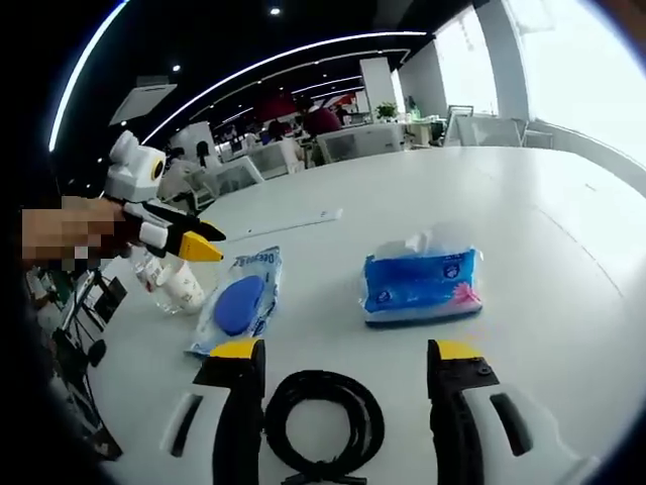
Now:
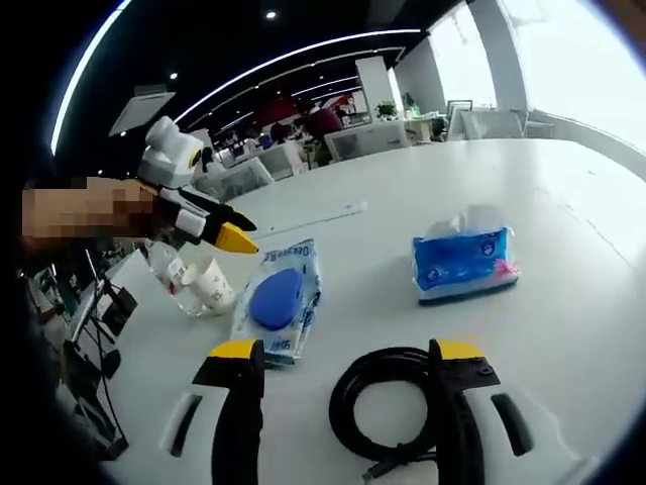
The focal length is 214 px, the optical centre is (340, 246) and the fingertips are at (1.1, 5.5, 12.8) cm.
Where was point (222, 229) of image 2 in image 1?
[184, 239]
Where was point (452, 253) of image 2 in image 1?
[408, 274]
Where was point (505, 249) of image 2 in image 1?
[471, 272]
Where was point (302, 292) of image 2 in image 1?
[261, 300]
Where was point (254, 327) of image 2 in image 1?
[216, 330]
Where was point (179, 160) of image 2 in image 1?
[140, 173]
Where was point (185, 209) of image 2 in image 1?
[147, 222]
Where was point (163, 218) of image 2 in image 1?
[127, 232]
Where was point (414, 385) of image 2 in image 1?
[340, 405]
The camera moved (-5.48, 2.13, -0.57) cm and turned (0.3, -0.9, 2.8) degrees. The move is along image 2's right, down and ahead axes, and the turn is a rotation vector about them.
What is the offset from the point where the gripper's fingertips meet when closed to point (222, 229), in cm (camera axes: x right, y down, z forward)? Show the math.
Same point in image 1: (184, 239)
Lens distortion: too large to triangulate
Depth by eye ≈ 21.9 cm
Right of the camera ≈ -13.7 cm
Down from the camera ≈ -1.9 cm
From the fingertips = (right, down, depth) - fingertips = (-13.7, -1.9, 21.9) - (1.1, 5.5, 12.8) = (-14.8, -7.4, 9.1) cm
Is that point where the fingertips would close? no
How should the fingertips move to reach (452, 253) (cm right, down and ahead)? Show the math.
Same point in image 1: (408, 274)
Lens distortion: too large to triangulate
Depth by eye ≈ 23.3 cm
Right of the camera ≈ 13.5 cm
Down from the camera ≈ 0.8 cm
From the fingertips = (right, down, depth) - fingertips = (13.5, 0.8, 23.3) - (1.1, 5.5, 12.8) = (12.4, -4.7, 10.5) cm
Is that point where the fingertips would close? no
